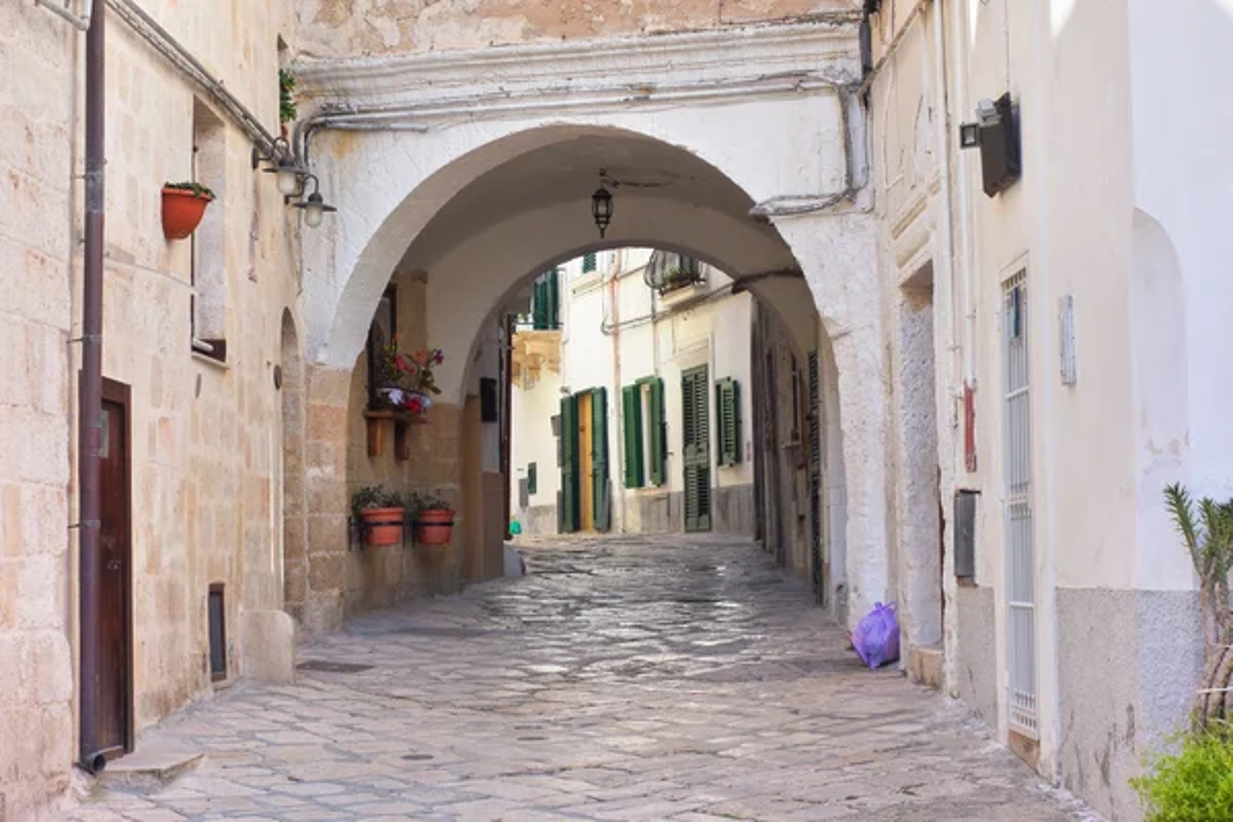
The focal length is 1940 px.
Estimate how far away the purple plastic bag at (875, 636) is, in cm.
1150.8
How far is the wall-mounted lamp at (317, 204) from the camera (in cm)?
1233.6
